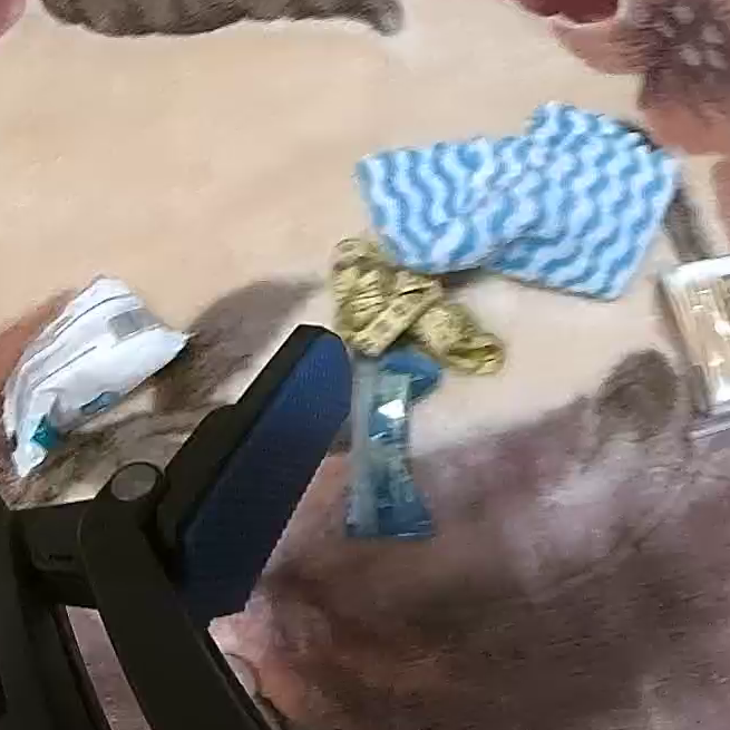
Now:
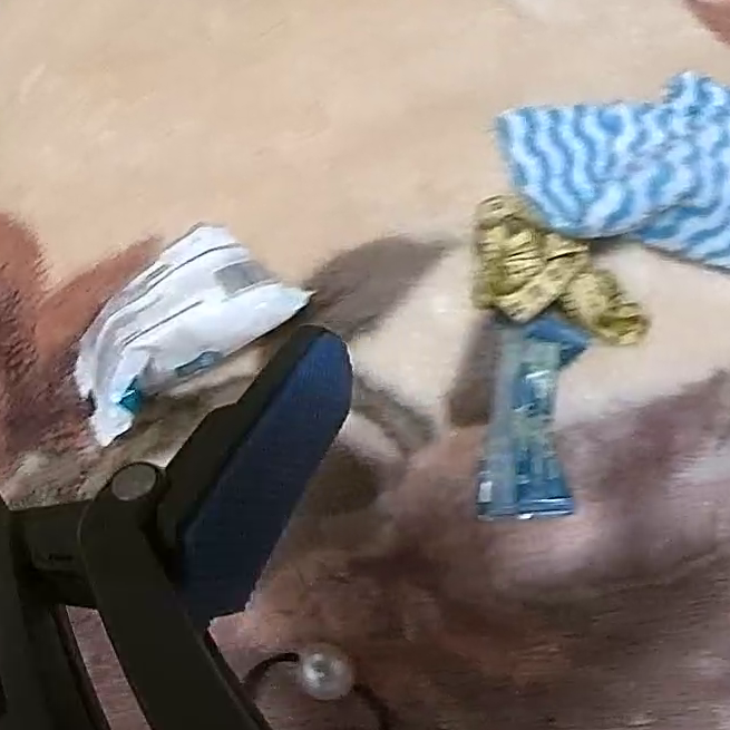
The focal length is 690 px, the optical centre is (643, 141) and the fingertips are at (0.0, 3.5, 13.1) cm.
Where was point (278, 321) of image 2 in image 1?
[163, 362]
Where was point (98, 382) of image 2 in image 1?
[18, 423]
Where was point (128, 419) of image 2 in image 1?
[41, 454]
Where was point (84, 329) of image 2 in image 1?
[7, 376]
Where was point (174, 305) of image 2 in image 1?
[73, 351]
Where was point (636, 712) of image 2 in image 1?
[513, 724]
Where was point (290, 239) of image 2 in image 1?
[177, 287]
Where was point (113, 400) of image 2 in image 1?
[27, 438]
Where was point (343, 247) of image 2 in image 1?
[222, 293]
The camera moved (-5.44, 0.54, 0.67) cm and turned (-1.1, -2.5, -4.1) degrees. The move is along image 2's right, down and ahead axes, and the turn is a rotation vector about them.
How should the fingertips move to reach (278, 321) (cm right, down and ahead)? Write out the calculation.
In image 1: (163, 362)
Lens distortion: too large to triangulate
Depth by eye ≈ 21.4 cm
Right of the camera ≈ -12.9 cm
Down from the camera ≈ 6.4 cm
Offset = (right, down, depth) − fingertips = (-12.9, 6.4, 21.4) − (0.0, 3.5, 13.1) = (-12.9, 2.9, 8.3) cm
If I closed now, would that point be between the fingertips? no
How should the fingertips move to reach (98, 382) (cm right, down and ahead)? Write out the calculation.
In image 1: (18, 423)
Lens distortion: too large to triangulate
Depth by eye ≈ 17.1 cm
Right of the camera ≈ -18.8 cm
Down from the camera ≈ 8.3 cm
Offset = (right, down, depth) − fingertips = (-18.8, 8.3, 17.1) − (0.0, 3.5, 13.1) = (-18.8, 4.8, 4.0) cm
If I closed now, would that point be between the fingertips? no
